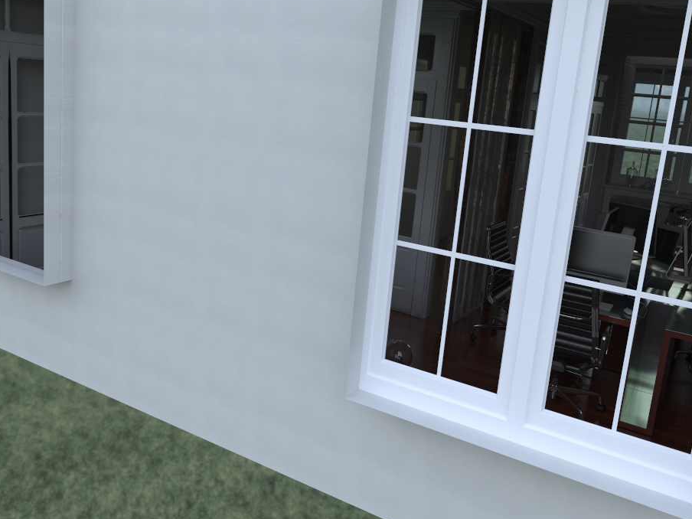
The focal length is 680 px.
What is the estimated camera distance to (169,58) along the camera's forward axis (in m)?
3.65

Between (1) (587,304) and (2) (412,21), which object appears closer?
(2) (412,21)

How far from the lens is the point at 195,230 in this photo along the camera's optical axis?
377 cm

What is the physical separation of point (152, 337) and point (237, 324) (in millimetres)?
687

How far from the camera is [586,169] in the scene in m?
10.2

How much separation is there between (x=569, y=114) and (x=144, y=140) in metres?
2.41

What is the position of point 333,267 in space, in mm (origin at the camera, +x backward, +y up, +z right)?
(-3337, -39, -62)

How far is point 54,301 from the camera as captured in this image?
4526 mm

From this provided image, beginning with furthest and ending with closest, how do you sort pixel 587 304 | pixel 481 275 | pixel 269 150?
pixel 481 275, pixel 587 304, pixel 269 150

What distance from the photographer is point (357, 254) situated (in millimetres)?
3253

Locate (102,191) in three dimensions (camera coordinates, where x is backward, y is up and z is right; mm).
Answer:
(-4109, 414, -1491)

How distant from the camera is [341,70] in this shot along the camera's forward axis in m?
3.12

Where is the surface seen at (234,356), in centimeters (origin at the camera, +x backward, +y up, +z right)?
(-377, -53, -62)

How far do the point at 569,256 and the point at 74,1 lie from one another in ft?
12.2

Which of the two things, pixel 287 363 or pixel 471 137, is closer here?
pixel 287 363

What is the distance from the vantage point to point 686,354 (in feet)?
20.0

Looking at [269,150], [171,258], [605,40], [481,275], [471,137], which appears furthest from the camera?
[605,40]

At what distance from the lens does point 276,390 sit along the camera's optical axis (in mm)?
3658

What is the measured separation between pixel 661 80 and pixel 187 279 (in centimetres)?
625

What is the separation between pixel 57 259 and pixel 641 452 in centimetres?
344

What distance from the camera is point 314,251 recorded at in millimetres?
3379

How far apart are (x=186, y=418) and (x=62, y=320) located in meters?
1.18

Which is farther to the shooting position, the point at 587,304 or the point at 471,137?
the point at 471,137
